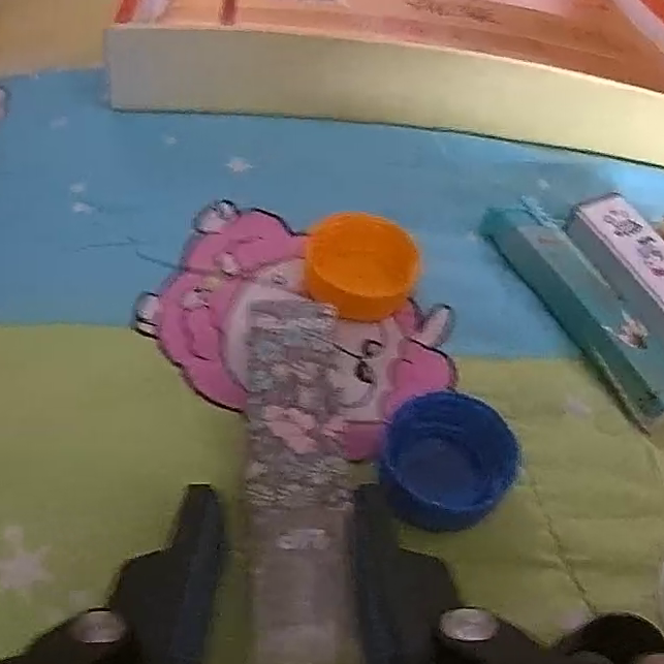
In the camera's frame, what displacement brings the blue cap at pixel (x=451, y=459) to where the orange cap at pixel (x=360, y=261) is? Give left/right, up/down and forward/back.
1.7 cm left, 4.7 cm up, 2.8 cm forward.
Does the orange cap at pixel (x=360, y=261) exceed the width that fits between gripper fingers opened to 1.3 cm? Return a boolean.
True
